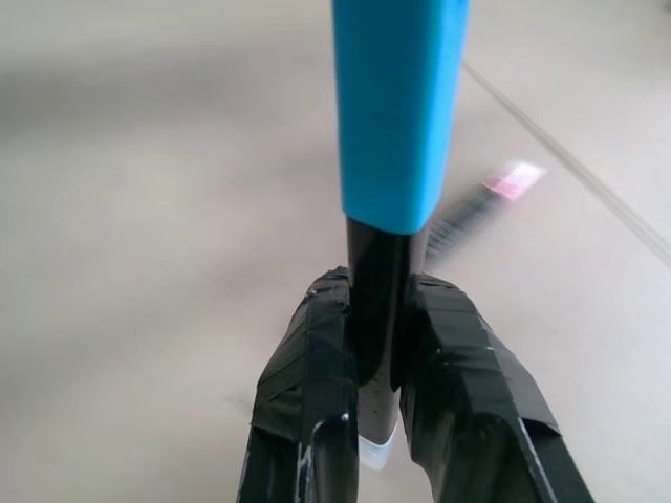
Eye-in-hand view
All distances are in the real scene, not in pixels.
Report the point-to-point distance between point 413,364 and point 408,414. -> 9 millimetres.
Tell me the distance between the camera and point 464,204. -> 209 millimetres.
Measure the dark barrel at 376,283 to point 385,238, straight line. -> 9 millimetres.
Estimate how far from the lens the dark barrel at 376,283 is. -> 66 millimetres.
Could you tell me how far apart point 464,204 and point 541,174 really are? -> 53 millimetres.
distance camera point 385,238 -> 61 millimetres.
